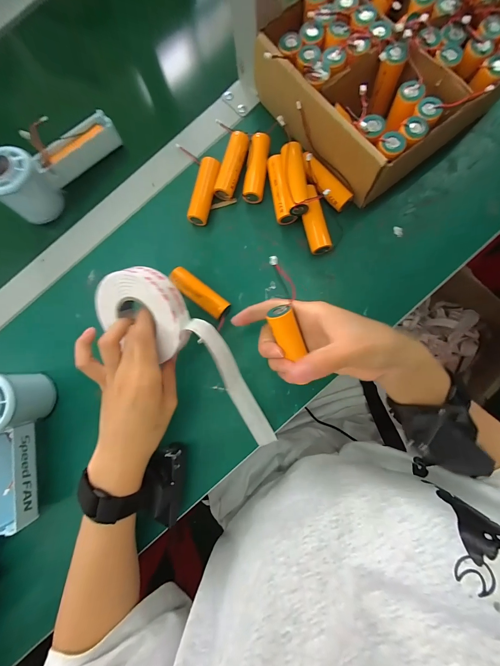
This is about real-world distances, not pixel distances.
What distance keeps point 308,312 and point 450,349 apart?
692 millimetres

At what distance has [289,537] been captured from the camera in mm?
212

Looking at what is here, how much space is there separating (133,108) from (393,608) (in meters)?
0.811

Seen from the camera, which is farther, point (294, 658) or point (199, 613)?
point (199, 613)

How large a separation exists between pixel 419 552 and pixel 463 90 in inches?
14.40

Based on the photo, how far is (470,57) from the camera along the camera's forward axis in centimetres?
24.3

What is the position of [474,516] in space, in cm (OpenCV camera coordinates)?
(14.8, 12.2, 18.0)

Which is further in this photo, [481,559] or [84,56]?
[84,56]

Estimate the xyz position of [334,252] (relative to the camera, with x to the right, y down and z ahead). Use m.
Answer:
(0.094, -0.090, 0.301)

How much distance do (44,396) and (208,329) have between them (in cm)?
20.4

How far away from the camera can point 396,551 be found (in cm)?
18.0

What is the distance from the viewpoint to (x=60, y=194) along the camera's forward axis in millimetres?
335

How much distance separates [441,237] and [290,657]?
36.8 centimetres

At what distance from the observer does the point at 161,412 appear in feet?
0.778

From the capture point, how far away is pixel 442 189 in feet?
0.978

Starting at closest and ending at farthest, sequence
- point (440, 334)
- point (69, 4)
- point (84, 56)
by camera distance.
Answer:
point (69, 4) → point (84, 56) → point (440, 334)

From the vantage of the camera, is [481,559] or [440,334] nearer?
[481,559]

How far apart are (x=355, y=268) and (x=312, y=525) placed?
246 mm

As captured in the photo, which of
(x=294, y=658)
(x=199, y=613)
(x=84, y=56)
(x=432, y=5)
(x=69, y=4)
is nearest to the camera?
(x=294, y=658)

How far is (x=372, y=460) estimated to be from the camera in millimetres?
299

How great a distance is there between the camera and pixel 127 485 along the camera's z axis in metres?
0.232

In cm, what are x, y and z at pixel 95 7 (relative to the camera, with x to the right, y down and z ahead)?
(-24.7, -52.1, 43.5)

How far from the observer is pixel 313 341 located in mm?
232
